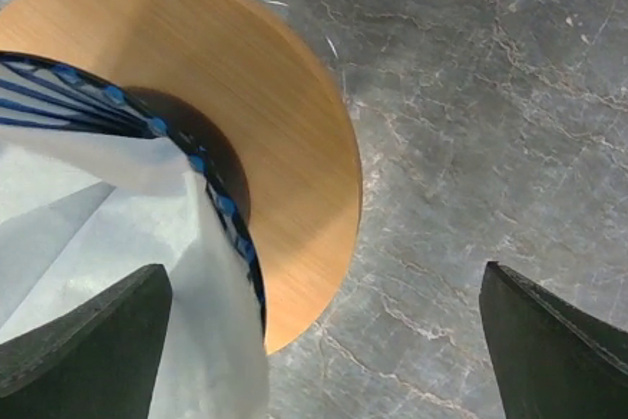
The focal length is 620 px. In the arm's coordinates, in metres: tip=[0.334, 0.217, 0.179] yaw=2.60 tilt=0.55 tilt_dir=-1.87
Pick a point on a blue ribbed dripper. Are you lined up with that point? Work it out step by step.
Blue ribbed dripper: pixel (85, 98)
Where the gripper would land: (334, 243)
Error right in the picture ≈ -0.038 m
Error up in the picture ≈ 0.048 m
Picture right, in the arm's axes = (cos(yaw), sin(yaw)) = (cos(2.60), sin(2.60)) = (-0.857, 0.516)
Picture up, in the arm's axes = (-sin(yaw), cos(yaw)) = (-0.516, -0.857)
Move = error right × picture right + error up × picture up = -0.038 × (-0.857, 0.516) + 0.048 × (-0.516, -0.857) = (0.008, -0.061) m
New position = tip + move = (0.334, 0.217) + (0.008, -0.061) = (0.342, 0.156) m
Distance to move = √(0.008² + (-0.061)²) = 0.062 m
Lined up (within 0.02 m)? 0.062 ≥ 0.02, so no
